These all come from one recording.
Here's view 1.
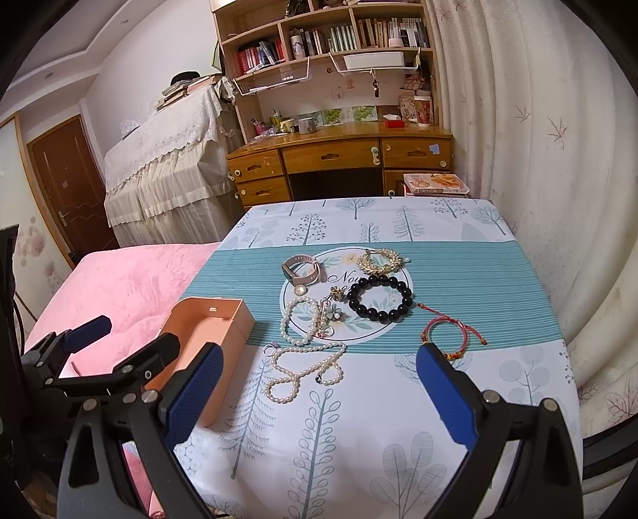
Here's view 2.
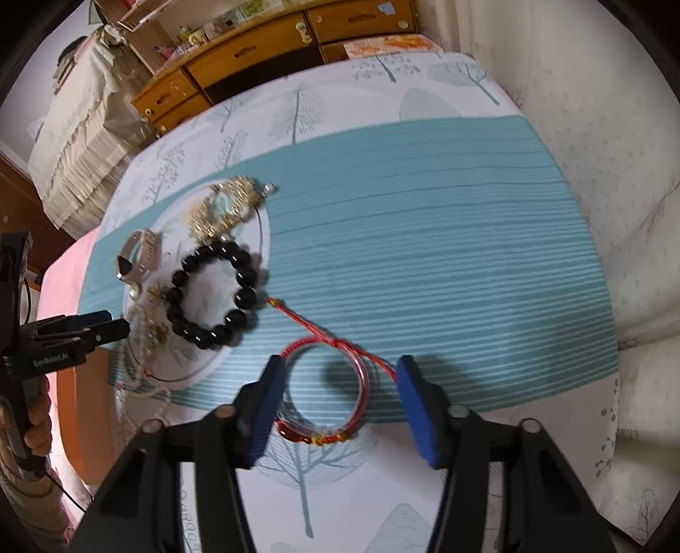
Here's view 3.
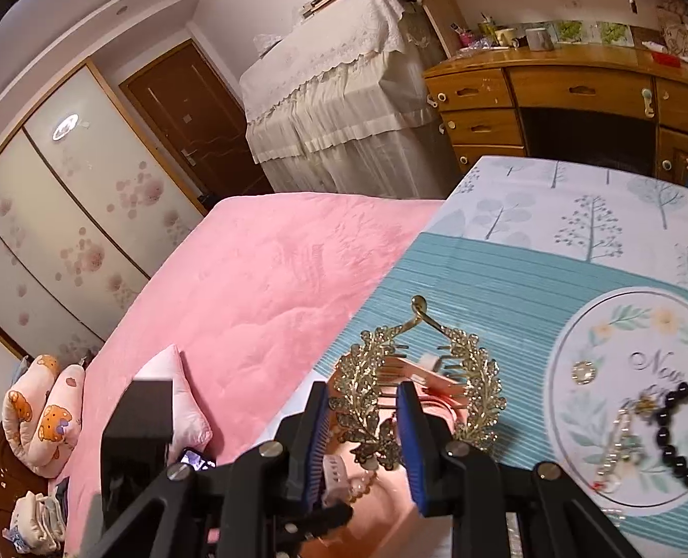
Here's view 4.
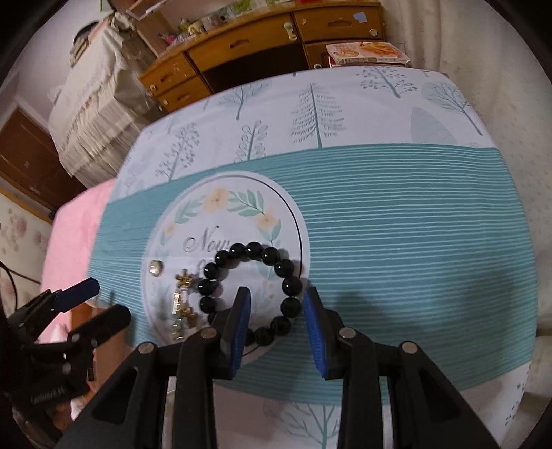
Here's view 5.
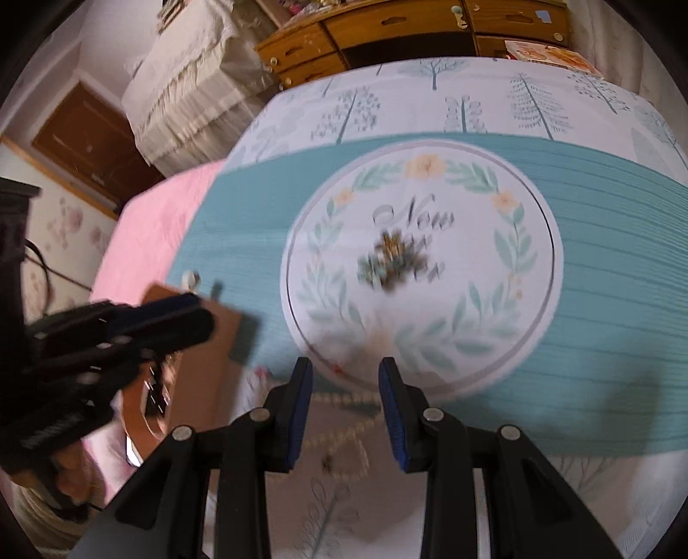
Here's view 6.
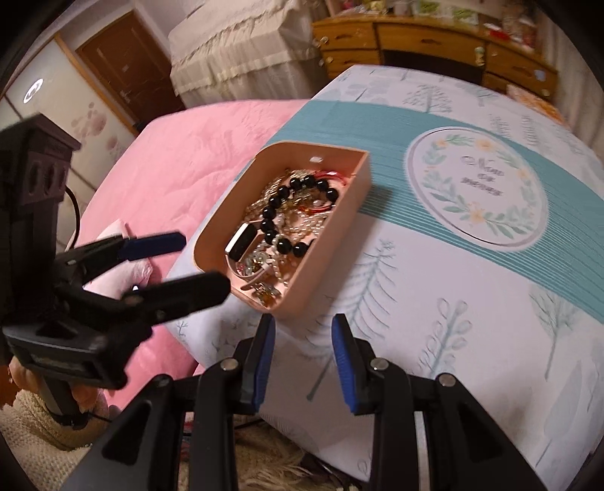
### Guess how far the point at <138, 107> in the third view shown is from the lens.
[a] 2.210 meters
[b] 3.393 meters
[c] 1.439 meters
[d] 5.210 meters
a

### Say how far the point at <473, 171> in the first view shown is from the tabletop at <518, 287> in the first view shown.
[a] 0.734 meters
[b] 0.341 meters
a

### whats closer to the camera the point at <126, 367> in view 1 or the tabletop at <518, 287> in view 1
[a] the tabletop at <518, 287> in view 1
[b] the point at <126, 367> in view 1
b

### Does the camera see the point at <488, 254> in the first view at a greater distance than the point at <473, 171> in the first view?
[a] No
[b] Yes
a

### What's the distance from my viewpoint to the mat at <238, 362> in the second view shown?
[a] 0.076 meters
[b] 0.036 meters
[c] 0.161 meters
c

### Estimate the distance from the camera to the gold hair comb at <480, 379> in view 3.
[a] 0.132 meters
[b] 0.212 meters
a

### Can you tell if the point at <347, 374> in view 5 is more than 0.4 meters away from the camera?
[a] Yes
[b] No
b

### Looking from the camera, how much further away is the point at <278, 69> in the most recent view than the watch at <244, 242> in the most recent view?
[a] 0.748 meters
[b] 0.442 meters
a

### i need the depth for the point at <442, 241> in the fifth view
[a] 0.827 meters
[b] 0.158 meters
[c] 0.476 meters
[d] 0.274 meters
b

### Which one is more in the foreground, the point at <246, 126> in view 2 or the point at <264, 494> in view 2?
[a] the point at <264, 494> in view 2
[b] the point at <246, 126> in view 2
a

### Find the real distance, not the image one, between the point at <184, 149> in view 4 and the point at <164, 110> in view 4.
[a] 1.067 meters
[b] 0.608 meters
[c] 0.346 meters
a

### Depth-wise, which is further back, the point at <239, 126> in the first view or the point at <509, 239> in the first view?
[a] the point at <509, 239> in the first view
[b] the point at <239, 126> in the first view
b

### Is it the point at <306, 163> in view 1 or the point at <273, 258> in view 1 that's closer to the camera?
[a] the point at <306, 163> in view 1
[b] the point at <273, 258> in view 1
b

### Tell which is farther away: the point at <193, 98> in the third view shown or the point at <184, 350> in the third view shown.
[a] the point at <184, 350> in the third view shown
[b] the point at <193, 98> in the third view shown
b

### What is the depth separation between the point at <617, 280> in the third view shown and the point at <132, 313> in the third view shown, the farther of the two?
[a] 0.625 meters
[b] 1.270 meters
b

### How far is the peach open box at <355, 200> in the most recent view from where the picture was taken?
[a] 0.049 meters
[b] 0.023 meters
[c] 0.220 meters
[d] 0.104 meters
c

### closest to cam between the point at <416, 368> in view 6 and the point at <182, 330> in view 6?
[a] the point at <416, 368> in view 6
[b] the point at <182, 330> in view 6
a

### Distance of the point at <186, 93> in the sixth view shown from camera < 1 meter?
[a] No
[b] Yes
a

